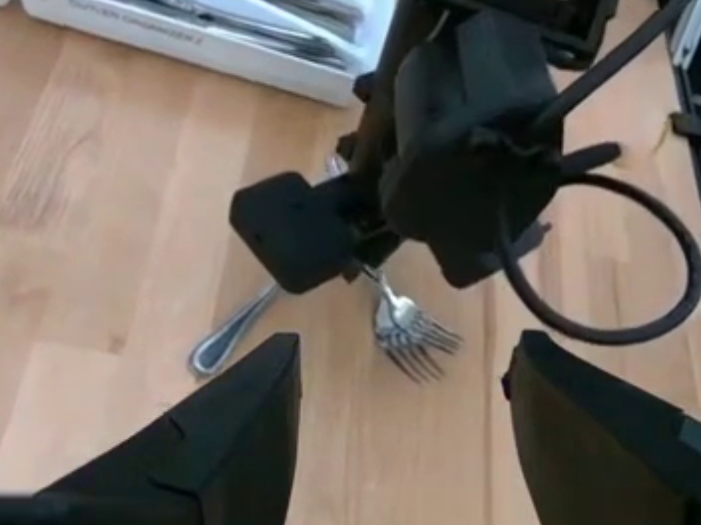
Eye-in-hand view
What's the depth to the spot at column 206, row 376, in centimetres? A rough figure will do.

Approx. 38 cm.

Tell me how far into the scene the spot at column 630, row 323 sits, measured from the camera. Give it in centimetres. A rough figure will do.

Approx. 51 cm.

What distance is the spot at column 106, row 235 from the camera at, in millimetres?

Approx. 400 mm.

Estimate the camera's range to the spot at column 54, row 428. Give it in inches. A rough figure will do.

Approx. 14 in.

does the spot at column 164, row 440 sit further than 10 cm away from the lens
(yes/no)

No.

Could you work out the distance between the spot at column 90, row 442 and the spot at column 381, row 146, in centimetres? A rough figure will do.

Approx. 22 cm.

